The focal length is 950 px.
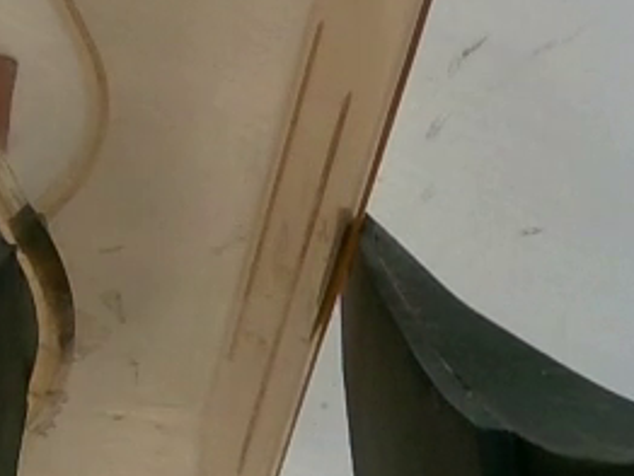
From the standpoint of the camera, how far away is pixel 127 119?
0.12 m

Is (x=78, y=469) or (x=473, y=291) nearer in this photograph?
(x=78, y=469)

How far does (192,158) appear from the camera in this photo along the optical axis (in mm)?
125

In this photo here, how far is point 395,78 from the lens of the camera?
0.416ft

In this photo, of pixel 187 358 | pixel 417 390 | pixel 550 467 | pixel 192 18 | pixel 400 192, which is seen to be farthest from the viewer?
pixel 400 192

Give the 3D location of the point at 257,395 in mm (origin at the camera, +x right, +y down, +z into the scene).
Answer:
(-9, 24, 149)

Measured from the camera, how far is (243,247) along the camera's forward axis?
0.441 ft

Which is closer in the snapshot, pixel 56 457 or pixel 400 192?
pixel 56 457

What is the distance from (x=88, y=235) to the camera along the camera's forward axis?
0.13 metres

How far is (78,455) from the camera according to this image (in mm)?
149

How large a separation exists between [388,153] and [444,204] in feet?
0.08

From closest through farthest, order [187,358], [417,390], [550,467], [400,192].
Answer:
1. [550,467]
2. [417,390]
3. [187,358]
4. [400,192]

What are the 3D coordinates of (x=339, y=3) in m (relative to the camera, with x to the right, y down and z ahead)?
(0.003, -0.030, 0.119)

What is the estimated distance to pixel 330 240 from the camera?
0.449 ft

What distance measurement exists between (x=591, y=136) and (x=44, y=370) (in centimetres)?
21.4

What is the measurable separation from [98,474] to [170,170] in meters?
0.06

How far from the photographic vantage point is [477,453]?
66mm

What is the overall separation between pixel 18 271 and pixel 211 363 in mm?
35

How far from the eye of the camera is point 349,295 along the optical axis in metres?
0.13

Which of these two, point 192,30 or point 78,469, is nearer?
point 192,30

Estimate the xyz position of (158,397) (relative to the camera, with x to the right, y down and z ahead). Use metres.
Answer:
(-0.024, 0.024, 0.146)

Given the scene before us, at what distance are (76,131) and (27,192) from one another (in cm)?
1.1
